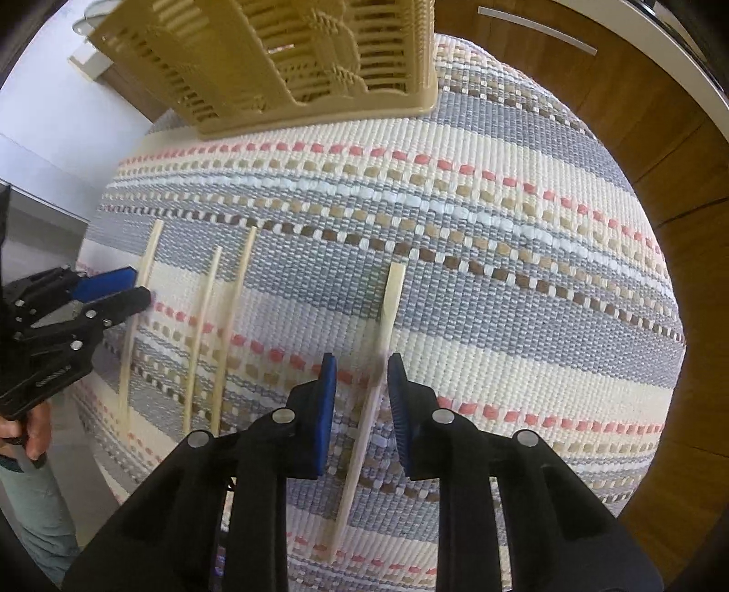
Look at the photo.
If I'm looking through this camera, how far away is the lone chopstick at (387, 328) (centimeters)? 13.1
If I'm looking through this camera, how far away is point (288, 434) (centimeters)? 7.0
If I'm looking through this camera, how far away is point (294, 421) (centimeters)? 7.5
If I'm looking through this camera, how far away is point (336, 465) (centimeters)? 12.7
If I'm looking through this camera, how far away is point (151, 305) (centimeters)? 15.8
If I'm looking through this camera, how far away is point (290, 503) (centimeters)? 12.7
